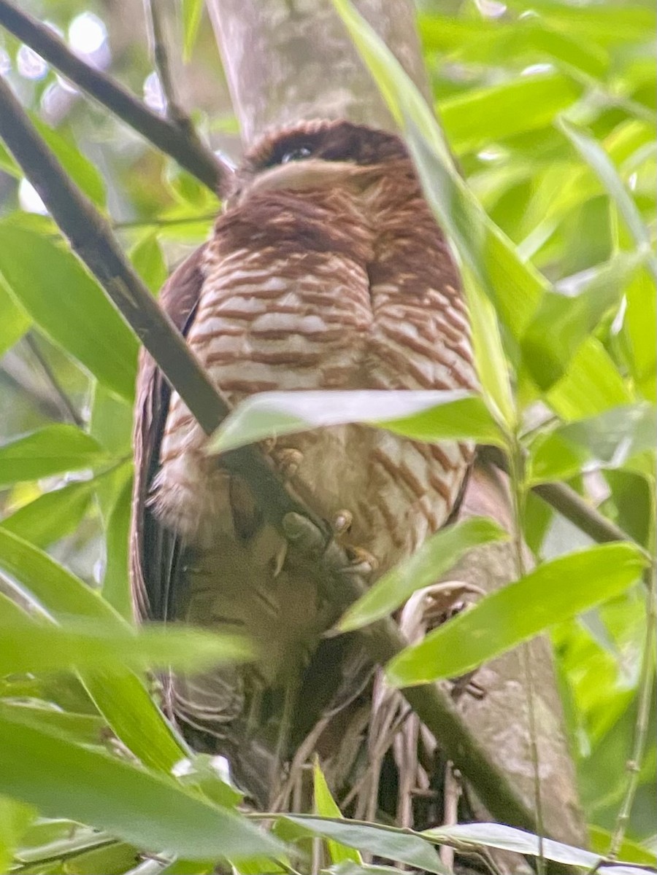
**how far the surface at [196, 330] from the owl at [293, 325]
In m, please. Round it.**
Around 0.05 metres

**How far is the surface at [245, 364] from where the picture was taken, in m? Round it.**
Around 0.80 metres

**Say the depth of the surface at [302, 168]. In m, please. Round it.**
Around 0.91 metres

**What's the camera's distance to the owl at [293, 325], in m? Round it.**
Around 0.80 metres

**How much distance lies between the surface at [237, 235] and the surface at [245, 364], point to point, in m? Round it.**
Around 0.09 metres

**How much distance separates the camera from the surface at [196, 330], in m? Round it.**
Around 0.82 metres

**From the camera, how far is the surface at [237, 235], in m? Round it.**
Around 0.85 metres

